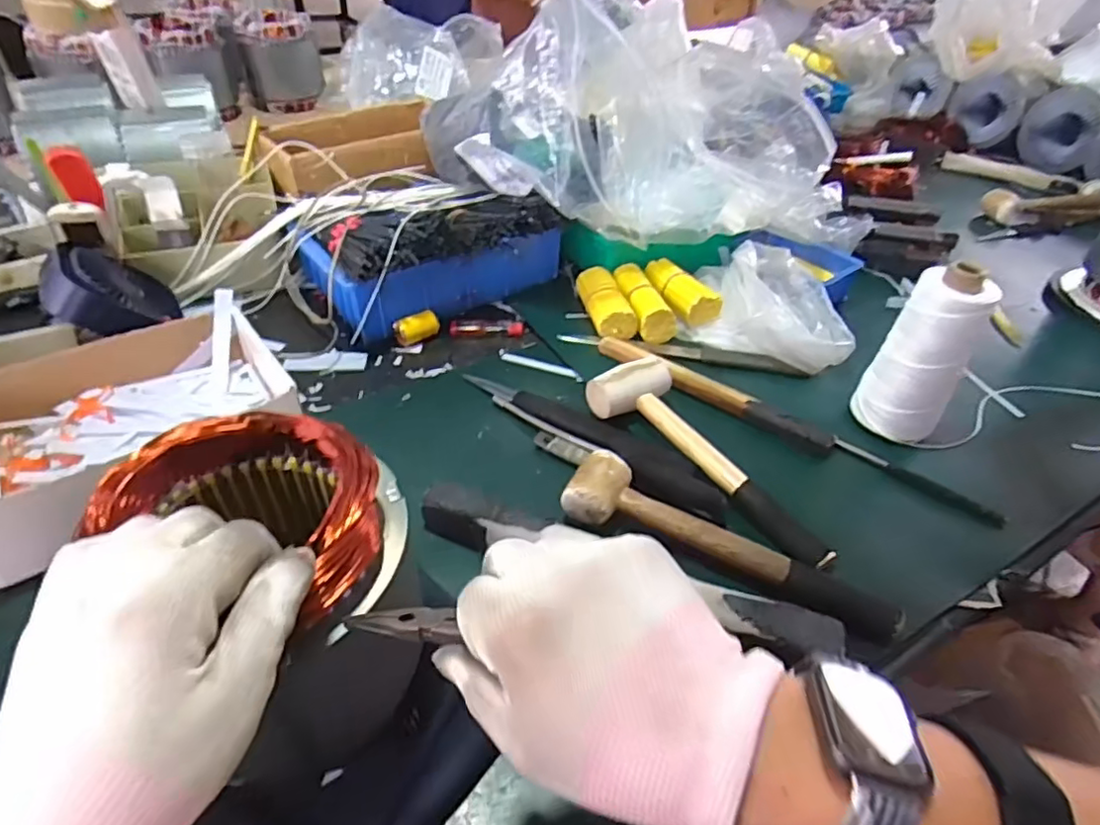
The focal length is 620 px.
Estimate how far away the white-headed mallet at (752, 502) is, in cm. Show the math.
Opposite edges: (592, 378), (836, 556)
True span: about 27.3 cm
Span in pixels = sqrt((836 - 592)^2 + (556 - 378)^2) = 302 px
Depth = focal length * true span / span in pixels = 620 * 27.3 / 302 = 56.0 cm
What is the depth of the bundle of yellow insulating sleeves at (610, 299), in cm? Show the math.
Opposite edges: (586, 269), (625, 340)
True span: about 9.8 cm
Span in pixels = sqrt((625 - 586)^2 + (340 - 269)^2) = 81 px
Depth = focal length * true span / span in pixels = 620 * 9.8 / 81 = 75.0 cm
